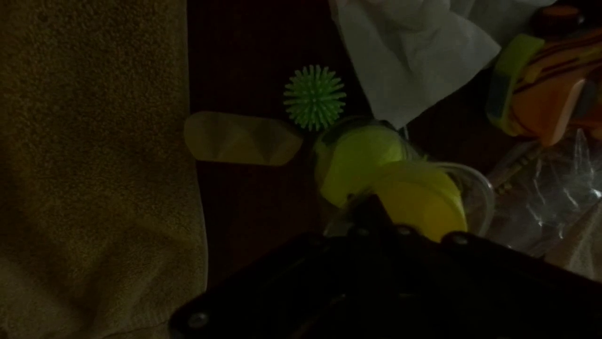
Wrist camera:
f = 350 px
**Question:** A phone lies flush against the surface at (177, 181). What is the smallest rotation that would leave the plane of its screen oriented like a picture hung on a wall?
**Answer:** Approximately 80 degrees.

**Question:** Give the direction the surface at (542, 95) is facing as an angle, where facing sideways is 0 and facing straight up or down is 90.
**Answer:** Approximately 25 degrees.

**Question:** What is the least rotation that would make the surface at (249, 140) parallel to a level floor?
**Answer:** Approximately 29 degrees.

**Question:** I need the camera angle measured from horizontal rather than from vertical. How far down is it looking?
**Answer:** Approximately 50 degrees.

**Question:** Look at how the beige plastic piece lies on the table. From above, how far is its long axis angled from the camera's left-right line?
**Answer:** Approximately 13 degrees.

